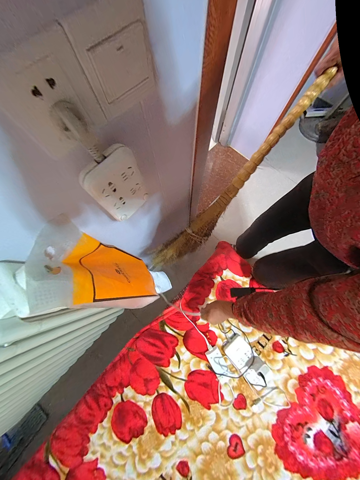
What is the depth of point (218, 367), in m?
0.624
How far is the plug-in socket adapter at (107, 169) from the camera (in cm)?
24.6
